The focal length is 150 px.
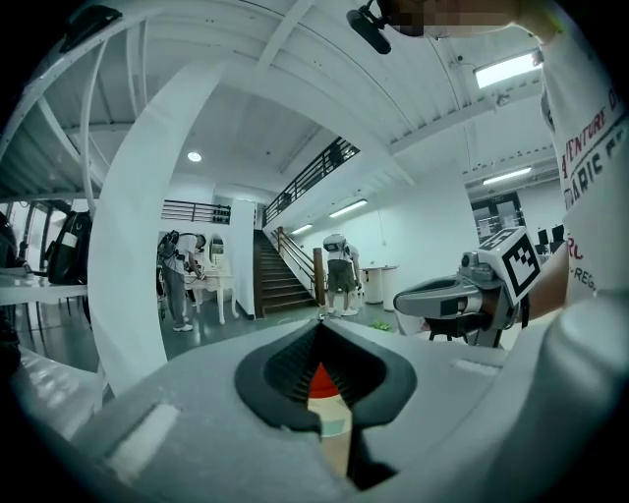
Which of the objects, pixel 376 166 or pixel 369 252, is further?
pixel 369 252

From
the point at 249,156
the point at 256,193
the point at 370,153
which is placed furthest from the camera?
the point at 256,193

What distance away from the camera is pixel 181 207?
4.409 metres

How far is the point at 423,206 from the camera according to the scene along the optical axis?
8.734ft

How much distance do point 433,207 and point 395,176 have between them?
3.417 feet

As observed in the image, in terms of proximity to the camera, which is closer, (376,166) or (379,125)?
(379,125)

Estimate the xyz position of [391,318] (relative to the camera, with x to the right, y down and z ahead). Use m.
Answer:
(1.142, 1.113, 2.016)

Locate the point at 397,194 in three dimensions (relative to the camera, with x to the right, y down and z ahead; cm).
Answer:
(186.1, -122.8, 310.5)

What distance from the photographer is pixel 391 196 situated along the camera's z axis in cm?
321.9

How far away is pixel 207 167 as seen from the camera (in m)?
4.780

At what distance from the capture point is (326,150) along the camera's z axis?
11.215 ft

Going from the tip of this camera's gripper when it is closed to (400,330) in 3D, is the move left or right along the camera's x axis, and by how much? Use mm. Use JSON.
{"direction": "right", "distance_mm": 516}

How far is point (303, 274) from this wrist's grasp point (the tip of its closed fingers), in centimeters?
395.7

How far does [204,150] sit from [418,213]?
23.120 feet

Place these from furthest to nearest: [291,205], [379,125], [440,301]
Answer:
[291,205] > [379,125] > [440,301]

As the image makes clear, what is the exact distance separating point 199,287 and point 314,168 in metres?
3.846

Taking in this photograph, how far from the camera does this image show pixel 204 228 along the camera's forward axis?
15.912 feet

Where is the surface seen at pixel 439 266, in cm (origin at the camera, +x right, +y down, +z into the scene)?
(236.5, 38.9, 238.4)

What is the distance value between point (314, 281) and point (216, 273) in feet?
6.408

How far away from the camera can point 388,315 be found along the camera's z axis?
84.37 inches

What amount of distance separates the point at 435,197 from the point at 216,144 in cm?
678.0

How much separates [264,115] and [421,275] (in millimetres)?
5857

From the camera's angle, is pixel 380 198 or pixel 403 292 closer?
pixel 403 292

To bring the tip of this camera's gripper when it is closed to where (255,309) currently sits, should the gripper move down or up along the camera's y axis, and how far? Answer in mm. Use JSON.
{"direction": "down", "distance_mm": 1017}

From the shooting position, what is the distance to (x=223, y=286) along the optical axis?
2.093 m

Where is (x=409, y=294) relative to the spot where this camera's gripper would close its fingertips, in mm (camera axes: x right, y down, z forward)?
(112, 9, 61)

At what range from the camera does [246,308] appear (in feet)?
8.011
